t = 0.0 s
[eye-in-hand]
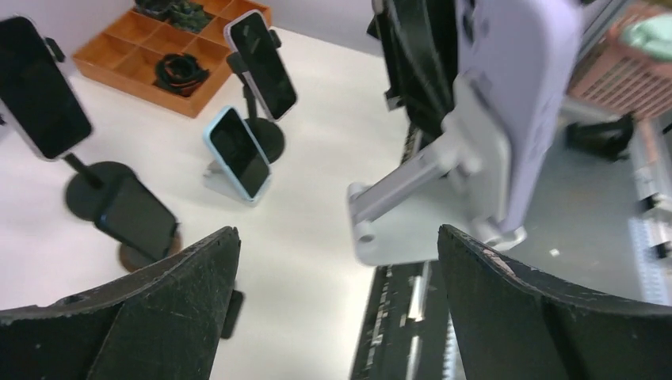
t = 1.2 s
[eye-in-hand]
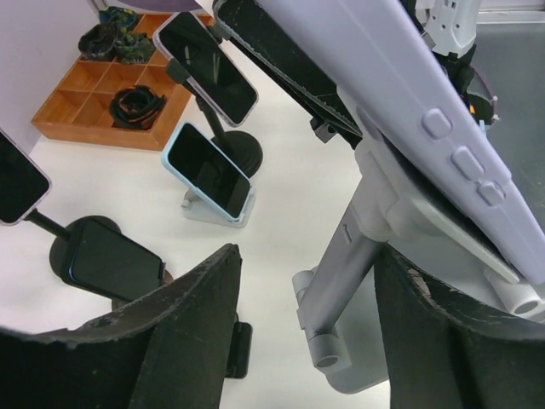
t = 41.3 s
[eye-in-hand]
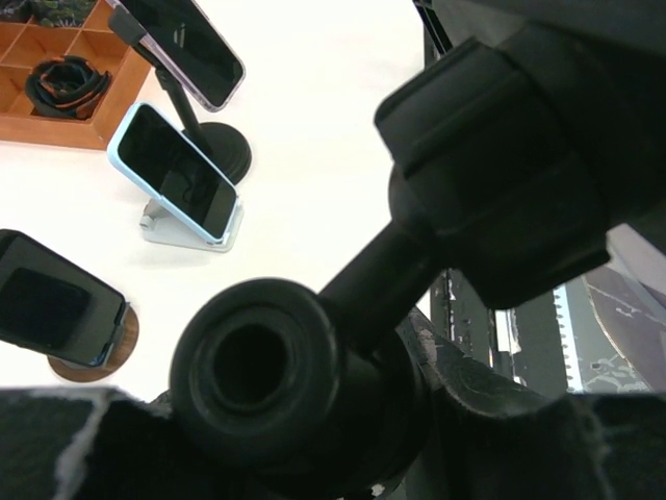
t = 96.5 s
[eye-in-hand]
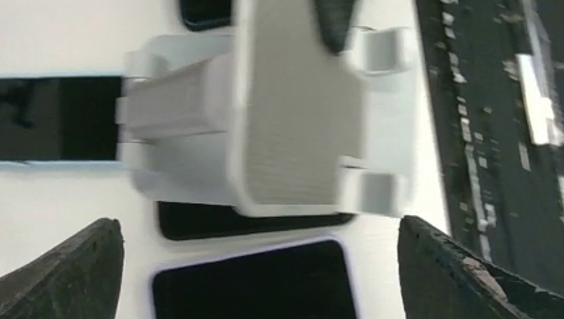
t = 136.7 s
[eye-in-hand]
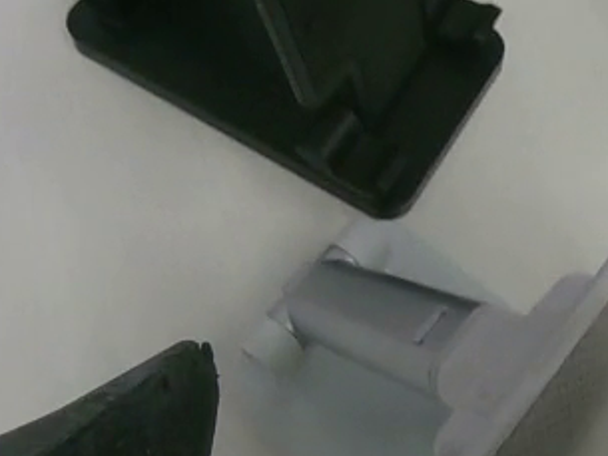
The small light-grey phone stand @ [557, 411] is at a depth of 0.133 m.
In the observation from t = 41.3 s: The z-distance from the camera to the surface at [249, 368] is 0.067 m.
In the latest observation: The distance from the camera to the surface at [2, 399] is 0.234 m.
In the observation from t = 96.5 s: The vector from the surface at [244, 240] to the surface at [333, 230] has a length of 0.066 m.
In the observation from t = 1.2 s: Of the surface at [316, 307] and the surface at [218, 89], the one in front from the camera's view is the surface at [316, 307].
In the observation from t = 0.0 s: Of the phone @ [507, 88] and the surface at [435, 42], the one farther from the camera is the surface at [435, 42].
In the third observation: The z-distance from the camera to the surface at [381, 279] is 0.075 m.
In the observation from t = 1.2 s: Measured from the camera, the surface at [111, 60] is 0.792 m away.
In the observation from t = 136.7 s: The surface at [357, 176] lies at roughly 0.234 m from the camera.
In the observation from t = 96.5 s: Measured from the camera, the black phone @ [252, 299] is 0.403 m away.
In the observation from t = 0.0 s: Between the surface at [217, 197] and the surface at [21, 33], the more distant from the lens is the surface at [217, 197].
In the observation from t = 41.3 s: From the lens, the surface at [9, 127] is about 0.602 m away.
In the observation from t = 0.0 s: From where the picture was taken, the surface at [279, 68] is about 0.525 m away.
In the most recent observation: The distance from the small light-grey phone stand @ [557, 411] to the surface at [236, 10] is 0.169 m.
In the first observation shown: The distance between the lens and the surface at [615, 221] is 0.690 m.
